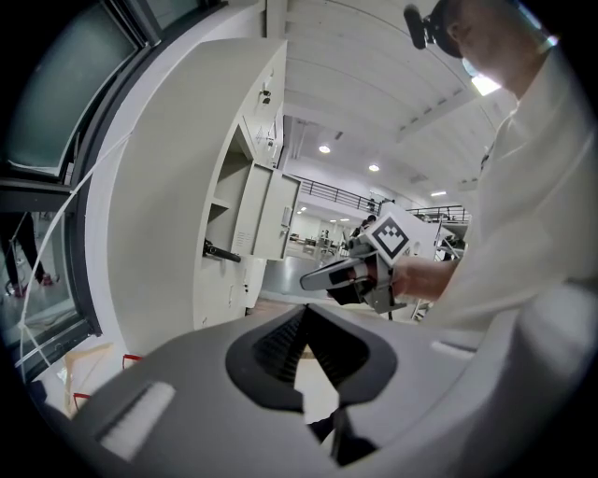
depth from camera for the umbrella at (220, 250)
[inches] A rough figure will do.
Approximately 18 inches.
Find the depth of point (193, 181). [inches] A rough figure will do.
Approximately 11 inches.
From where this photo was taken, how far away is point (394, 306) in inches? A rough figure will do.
Approximately 8 inches.
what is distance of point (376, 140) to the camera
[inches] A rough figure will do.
Approximately 70 inches.
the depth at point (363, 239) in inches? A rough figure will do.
Approximately 9 inches.
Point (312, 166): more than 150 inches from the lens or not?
Yes.
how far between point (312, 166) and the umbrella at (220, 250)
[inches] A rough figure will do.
Approximately 258 inches.
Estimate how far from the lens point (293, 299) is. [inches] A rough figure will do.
Approximately 68 inches.
